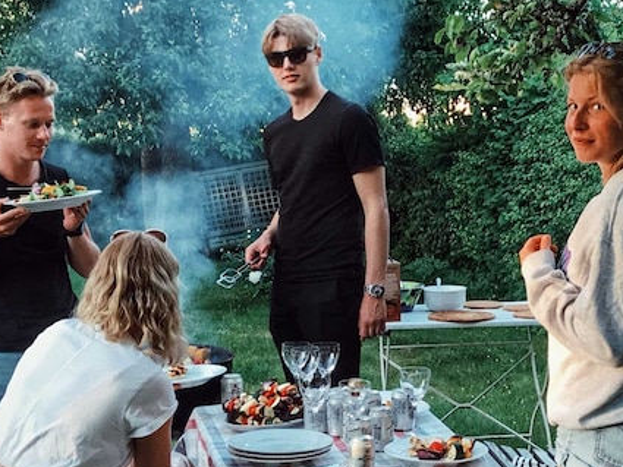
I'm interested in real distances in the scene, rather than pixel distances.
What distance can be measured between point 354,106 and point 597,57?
1.62 metres

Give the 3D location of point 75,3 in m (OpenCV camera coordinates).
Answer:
(-2.62, -2.55, 10.80)

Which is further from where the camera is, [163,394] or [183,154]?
[183,154]

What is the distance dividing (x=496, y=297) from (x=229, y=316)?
2725 millimetres

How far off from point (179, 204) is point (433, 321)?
756 centimetres

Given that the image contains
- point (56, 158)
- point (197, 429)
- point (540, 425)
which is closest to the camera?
point (197, 429)

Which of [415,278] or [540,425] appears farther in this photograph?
[415,278]

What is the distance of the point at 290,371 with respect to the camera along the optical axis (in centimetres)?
347

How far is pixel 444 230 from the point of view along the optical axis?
10.7m

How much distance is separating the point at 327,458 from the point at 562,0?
2944 millimetres

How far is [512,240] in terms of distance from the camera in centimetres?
935

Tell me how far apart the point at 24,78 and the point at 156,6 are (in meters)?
7.30

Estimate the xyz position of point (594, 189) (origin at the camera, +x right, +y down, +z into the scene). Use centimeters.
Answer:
(227, -35, 799)

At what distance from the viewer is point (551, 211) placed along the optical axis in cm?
874

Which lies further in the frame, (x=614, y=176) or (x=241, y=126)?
(x=241, y=126)

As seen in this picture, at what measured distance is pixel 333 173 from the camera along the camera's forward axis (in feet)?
13.2

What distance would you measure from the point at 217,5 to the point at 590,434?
31.2 ft

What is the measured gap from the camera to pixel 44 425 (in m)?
2.72

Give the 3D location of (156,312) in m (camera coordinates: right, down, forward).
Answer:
(-0.46, 0.23, 2.85)

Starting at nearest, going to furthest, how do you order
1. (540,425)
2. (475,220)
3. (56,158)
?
1. (540,425)
2. (475,220)
3. (56,158)

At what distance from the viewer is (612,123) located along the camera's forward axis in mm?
2431

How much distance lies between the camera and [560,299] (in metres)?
2.39

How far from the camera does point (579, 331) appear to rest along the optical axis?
2331mm
